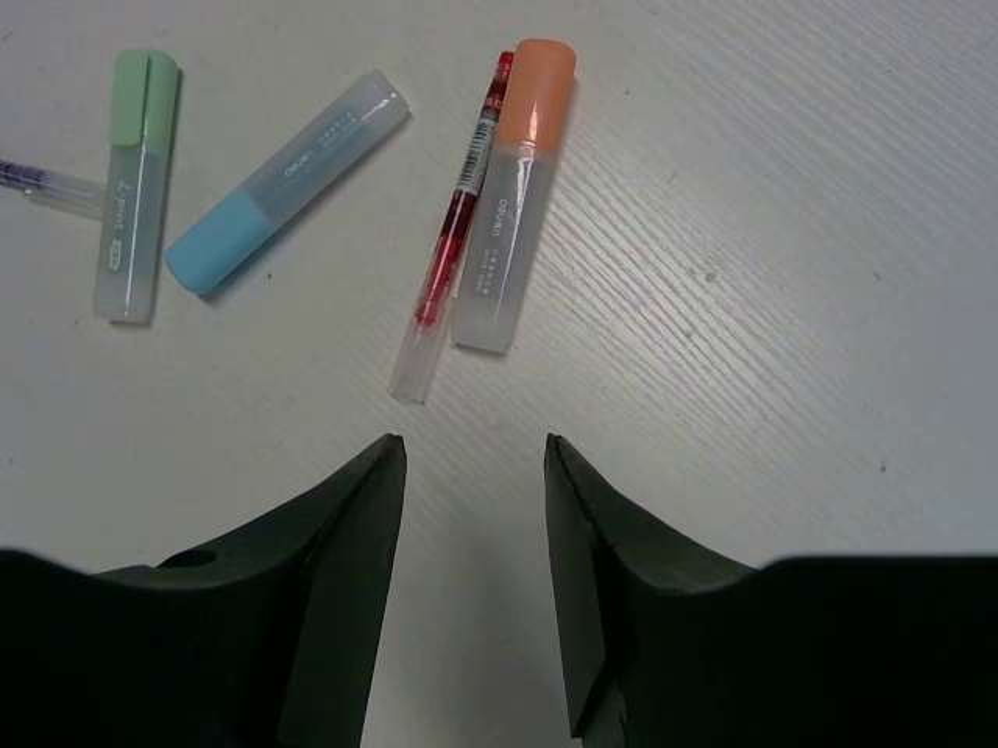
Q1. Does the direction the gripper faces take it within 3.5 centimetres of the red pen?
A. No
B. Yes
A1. A

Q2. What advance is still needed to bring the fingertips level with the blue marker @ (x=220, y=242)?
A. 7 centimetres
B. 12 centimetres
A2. B

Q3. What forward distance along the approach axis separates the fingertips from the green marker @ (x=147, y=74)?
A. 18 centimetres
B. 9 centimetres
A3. A

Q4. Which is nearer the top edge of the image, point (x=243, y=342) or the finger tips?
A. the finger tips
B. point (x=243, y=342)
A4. B

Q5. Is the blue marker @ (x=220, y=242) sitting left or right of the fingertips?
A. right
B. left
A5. B

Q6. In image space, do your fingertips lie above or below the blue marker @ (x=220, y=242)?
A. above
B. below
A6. B

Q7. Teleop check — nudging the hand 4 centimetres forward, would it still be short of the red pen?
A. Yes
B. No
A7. A

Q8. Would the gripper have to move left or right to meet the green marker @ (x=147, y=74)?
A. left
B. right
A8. A

